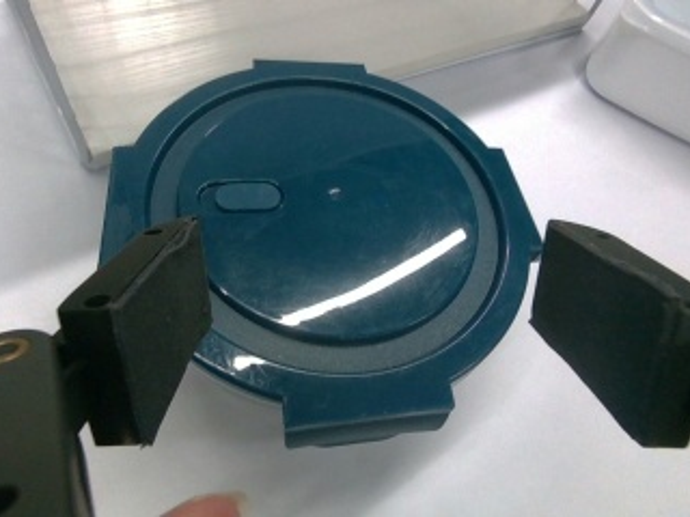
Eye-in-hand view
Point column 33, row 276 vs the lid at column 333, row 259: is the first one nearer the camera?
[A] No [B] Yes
[A]

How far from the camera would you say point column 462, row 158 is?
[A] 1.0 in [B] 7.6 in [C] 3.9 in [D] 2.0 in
[B]

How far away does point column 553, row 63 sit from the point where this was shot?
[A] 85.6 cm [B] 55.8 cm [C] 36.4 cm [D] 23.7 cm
[C]

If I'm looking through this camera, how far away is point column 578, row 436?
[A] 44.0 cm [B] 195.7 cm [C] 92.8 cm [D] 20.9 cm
[D]

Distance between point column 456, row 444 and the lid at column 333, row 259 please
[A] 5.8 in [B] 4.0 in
[B]

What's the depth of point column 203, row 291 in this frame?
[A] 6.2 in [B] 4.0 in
[B]

